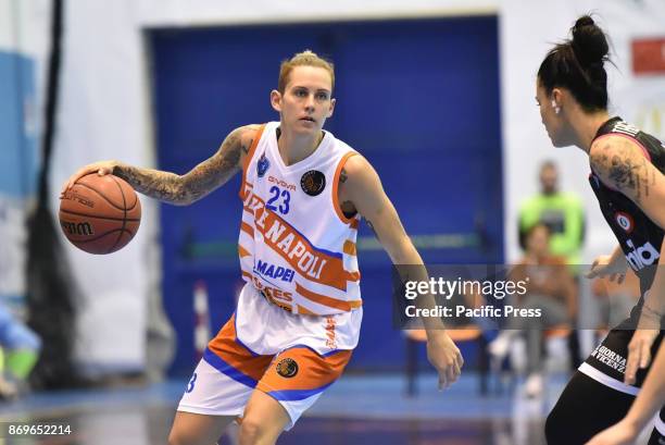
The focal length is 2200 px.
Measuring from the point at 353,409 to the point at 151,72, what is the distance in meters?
6.56

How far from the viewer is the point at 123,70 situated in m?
22.9

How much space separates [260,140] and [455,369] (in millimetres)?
1431

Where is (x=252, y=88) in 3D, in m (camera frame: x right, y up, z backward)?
(-0.84, 1.41, -23.20)

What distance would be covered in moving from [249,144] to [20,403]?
11239 millimetres

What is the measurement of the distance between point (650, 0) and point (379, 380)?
15.3ft

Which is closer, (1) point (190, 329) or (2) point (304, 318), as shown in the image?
(2) point (304, 318)

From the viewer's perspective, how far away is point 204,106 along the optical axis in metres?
23.4

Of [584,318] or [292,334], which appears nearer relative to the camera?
[292,334]

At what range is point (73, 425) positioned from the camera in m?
16.6

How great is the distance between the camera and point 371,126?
911 inches

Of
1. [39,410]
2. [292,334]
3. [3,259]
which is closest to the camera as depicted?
[292,334]

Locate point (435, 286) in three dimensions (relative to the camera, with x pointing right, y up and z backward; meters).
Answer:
(0.42, -0.26, -8.95)

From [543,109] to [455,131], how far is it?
15486mm

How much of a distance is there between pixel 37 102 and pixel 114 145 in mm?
934

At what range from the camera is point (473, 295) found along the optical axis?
9125 millimetres

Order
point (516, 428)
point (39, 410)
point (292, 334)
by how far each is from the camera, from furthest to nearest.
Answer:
point (39, 410) > point (516, 428) > point (292, 334)

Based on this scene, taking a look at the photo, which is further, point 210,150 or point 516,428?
point 210,150

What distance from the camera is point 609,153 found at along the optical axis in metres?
6.93

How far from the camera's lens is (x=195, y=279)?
23.7 meters

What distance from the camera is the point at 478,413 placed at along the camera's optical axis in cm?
1702

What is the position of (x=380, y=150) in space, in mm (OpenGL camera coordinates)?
(507, 752, -23109)

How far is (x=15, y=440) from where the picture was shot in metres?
15.0
